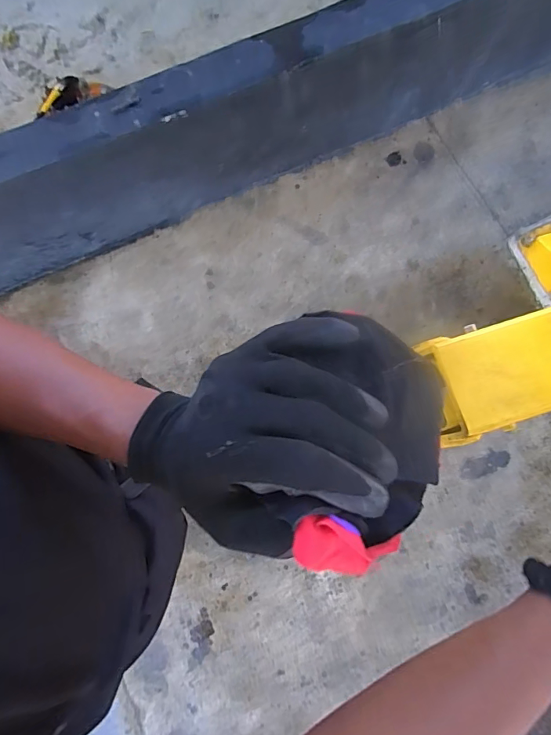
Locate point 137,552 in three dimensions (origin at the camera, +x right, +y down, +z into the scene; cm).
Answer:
(-13.9, 18.4, 48.7)

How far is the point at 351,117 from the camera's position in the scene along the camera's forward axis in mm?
1423

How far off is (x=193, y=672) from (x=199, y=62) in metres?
1.674

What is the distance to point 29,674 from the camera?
1.056 feet

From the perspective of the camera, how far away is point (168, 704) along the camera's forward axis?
1374 millimetres

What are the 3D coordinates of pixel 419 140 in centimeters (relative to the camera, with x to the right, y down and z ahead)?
(54.5, -85.9, 157.8)

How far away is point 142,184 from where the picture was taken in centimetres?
128.8

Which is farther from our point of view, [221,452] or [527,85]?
[527,85]

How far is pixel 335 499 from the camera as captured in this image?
0.219 m

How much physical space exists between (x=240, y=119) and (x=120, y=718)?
5.652 feet

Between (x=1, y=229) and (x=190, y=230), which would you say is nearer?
(x=1, y=229)

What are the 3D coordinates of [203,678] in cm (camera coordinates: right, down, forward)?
(-19.9, 86.5, 138.0)

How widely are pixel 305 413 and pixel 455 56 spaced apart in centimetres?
162.4

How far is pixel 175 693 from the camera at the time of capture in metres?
1.380

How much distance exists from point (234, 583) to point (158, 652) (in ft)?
0.904

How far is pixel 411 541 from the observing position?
1.403 meters

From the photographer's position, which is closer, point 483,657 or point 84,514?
point 483,657

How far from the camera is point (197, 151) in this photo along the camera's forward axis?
4.057 feet

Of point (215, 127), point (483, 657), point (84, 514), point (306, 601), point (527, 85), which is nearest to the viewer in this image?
point (483, 657)

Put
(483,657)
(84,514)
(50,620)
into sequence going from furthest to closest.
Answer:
(84,514) → (50,620) → (483,657)

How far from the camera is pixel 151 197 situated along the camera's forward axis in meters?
1.361

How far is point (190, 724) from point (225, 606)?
294 millimetres

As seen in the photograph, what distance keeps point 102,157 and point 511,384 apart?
1124mm
